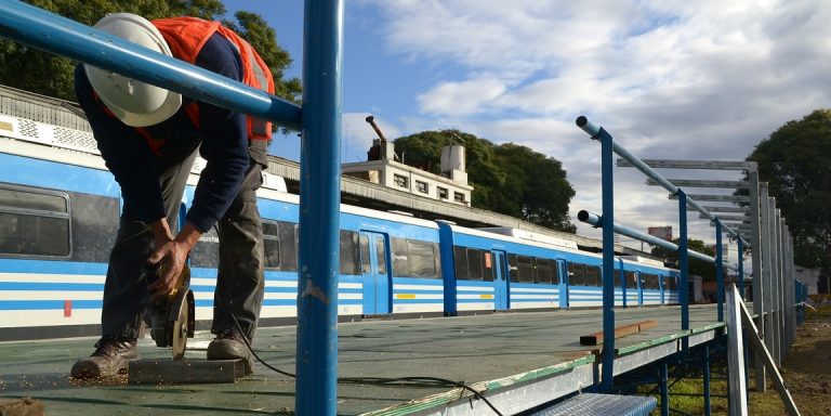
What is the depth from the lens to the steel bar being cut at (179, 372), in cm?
250.0
